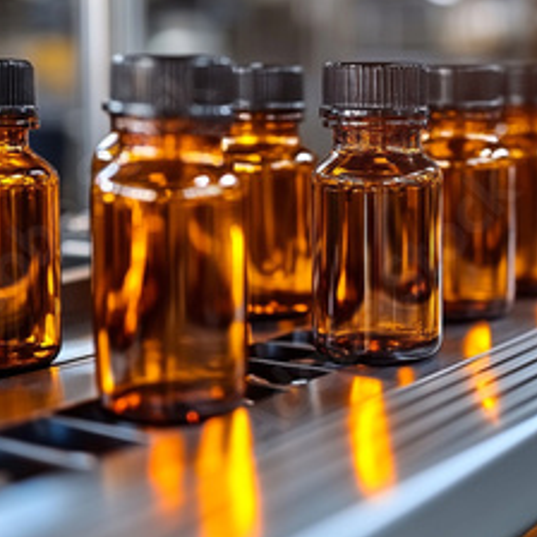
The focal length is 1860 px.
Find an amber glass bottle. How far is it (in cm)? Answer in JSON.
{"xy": [169, 243], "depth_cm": 47.2}
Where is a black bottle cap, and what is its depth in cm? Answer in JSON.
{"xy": [171, 87], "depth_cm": 46.6}
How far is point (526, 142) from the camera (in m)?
0.665
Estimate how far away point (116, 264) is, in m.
0.478
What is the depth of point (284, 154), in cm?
59.1
